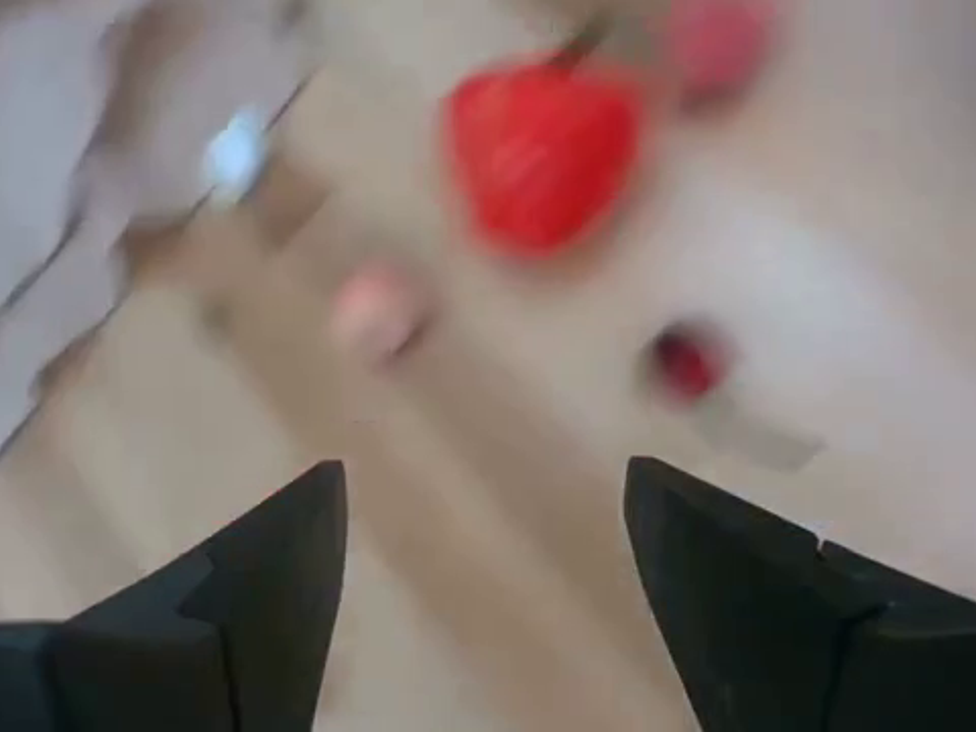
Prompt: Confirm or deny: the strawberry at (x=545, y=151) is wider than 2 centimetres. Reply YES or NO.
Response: YES

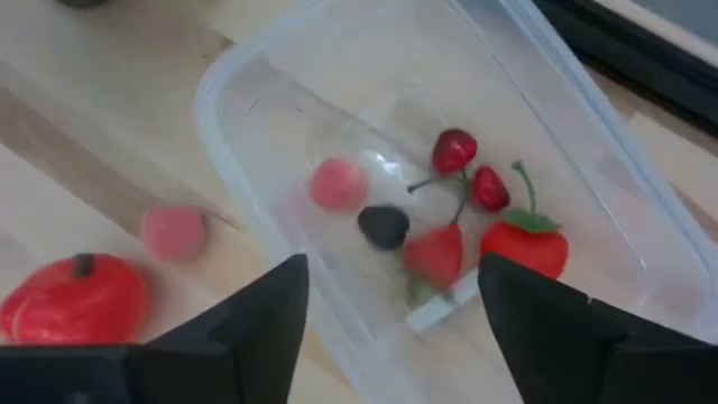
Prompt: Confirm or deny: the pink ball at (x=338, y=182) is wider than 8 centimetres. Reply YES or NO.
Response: NO

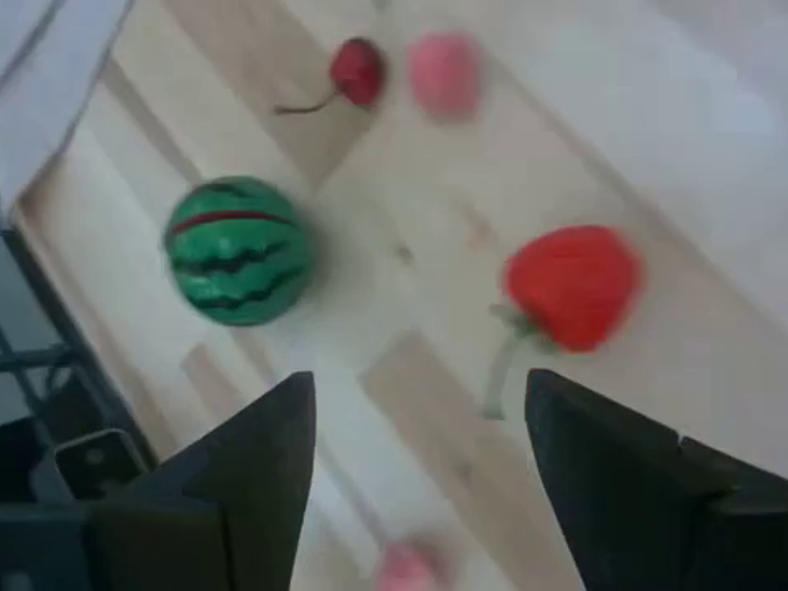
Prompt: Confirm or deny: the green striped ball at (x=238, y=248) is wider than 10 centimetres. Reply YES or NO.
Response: NO

